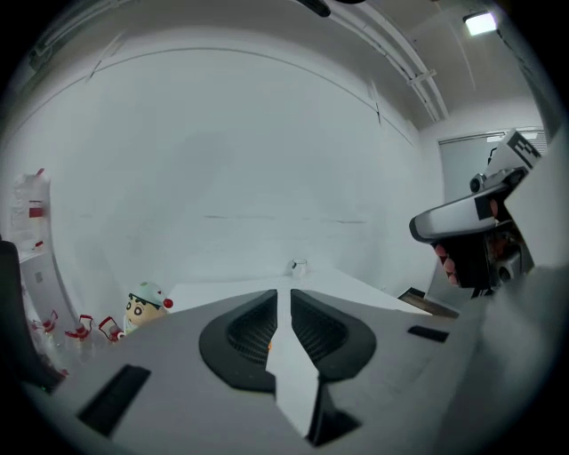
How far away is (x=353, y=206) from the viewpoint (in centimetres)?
81.7

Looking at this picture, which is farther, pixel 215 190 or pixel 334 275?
pixel 334 275

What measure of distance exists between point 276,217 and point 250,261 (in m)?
0.25

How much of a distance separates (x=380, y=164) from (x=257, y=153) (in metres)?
0.97

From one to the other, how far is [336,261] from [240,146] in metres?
0.85

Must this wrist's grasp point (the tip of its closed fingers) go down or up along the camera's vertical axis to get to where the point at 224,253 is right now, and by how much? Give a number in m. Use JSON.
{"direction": "down", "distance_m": 0.070}

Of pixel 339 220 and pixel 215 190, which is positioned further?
pixel 339 220

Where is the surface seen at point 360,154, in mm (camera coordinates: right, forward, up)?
(531, 797, 509)

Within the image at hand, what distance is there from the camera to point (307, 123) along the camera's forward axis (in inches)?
25.16

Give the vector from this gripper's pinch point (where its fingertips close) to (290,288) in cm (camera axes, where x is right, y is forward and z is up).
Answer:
(1.9, 47.6, -23.1)

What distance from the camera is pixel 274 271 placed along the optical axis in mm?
675

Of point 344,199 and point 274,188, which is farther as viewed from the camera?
point 344,199

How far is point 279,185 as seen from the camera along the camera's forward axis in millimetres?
636

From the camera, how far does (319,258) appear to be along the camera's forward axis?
2.513 ft

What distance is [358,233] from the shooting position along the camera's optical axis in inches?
33.97

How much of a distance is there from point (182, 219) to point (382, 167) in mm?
1380

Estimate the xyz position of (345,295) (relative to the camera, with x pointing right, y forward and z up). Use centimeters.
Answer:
(27.3, 53.3, -30.8)

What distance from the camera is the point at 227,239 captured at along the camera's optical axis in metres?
0.58

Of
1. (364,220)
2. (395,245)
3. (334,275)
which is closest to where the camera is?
(334,275)

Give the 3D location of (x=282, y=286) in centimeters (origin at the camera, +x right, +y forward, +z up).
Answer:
(-1.0, 59.5, -28.0)

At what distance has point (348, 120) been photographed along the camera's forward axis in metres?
0.74

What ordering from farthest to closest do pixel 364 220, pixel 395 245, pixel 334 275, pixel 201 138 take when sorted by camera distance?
1. pixel 395 245
2. pixel 364 220
3. pixel 334 275
4. pixel 201 138

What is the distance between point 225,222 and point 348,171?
0.77 meters

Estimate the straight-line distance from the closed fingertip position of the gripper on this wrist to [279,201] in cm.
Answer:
56.6

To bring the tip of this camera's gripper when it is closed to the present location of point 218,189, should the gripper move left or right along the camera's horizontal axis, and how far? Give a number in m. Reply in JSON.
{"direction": "left", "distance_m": 0.297}

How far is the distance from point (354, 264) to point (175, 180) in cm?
115.3

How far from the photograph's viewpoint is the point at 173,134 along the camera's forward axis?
429 mm
